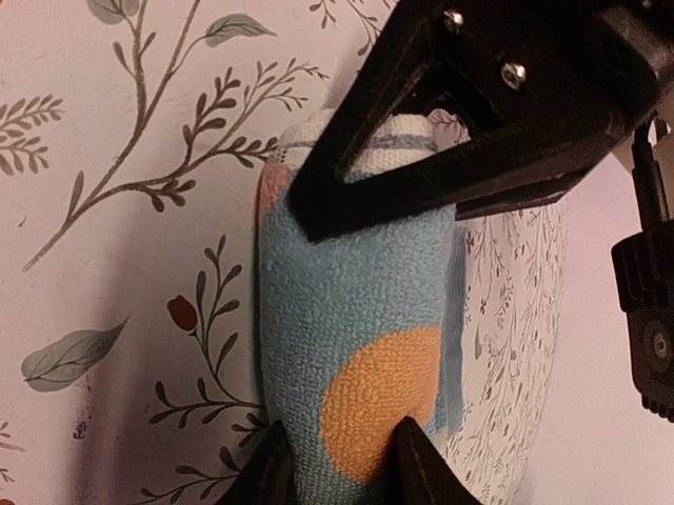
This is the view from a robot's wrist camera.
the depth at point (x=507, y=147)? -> 7.1cm
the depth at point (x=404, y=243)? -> 8.7cm
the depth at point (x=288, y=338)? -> 8.9cm
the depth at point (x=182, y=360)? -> 9.0cm
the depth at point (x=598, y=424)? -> 42.0cm
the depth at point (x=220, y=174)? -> 9.9cm
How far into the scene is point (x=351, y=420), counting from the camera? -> 8.0cm
